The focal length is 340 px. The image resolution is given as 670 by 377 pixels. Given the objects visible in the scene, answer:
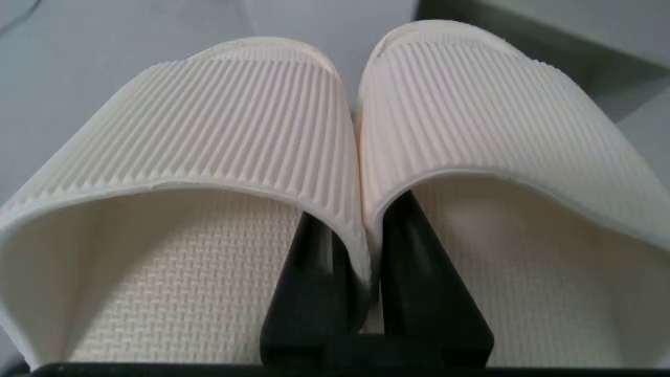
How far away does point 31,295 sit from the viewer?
10.2cm

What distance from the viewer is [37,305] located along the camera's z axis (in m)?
0.10

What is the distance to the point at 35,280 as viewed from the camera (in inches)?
4.01

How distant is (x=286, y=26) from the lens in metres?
0.53

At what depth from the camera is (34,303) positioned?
103 mm

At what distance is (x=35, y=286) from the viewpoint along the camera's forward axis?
4.03 inches
